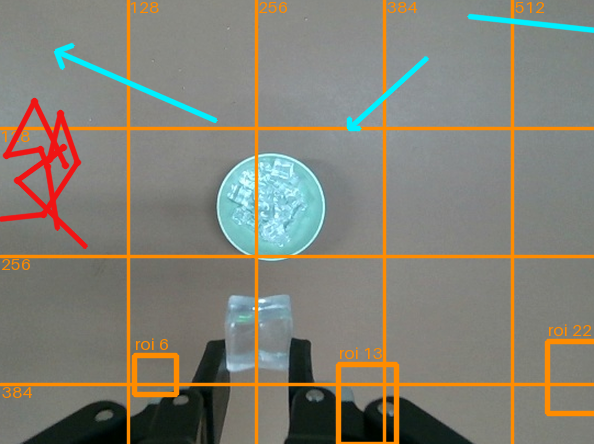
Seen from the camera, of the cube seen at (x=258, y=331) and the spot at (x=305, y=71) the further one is the spot at (x=305, y=71).
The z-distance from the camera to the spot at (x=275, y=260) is 54.0 centimeters.
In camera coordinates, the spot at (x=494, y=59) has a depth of 54.9 centimeters.
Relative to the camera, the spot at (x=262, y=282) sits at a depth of 59.8 centimeters.
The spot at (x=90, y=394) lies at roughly 62.6 centimeters from the camera.
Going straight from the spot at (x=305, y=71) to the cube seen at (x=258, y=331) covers 45.1 centimeters.
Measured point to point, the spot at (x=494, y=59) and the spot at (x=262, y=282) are 42.9 centimeters apart.
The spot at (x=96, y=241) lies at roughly 58.8 centimeters from the camera.
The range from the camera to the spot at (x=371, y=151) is 56.8 centimeters.
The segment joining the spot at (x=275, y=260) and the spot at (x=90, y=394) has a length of 35.8 centimeters.
